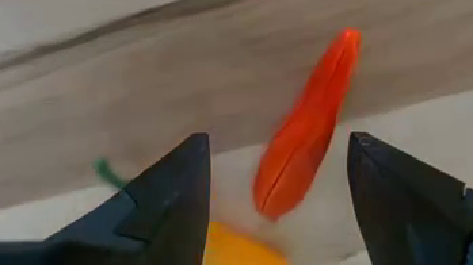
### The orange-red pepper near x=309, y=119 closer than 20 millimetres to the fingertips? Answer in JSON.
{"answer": true}

